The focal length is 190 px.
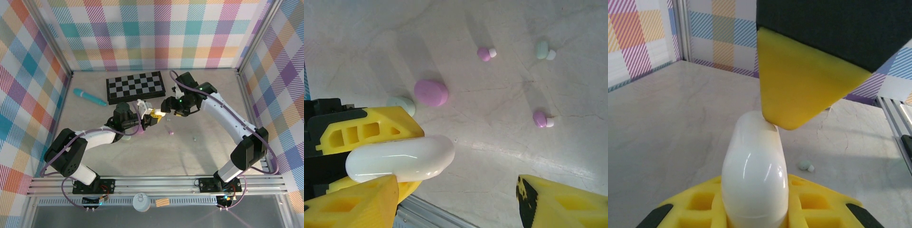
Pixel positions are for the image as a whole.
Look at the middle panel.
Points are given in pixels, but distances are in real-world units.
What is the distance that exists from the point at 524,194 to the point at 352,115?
0.352ft

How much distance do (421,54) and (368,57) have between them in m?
0.15

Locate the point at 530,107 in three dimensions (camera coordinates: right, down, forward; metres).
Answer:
(0.107, -0.010, 0.258)

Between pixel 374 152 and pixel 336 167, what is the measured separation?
69 mm

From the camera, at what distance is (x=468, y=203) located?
0.35 metres

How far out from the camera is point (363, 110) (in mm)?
117

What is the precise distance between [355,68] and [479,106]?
314mm

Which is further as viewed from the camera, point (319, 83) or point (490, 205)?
point (319, 83)

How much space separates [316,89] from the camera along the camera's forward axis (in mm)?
539

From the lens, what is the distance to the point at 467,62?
0.952 feet

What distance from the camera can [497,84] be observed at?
27.4 centimetres

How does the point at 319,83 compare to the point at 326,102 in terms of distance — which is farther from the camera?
the point at 319,83

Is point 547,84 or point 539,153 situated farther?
point 539,153

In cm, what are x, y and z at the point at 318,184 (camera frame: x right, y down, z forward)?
(-9.6, 4.9, 13.0)

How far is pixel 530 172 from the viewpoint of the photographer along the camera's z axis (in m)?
0.28

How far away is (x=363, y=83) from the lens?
0.43 meters

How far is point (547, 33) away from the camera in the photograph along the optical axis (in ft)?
0.75

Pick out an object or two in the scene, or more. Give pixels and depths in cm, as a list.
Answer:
- white case [399, 158]: 9.7 cm
- pale green earbud [542, 50]: 22.6 cm
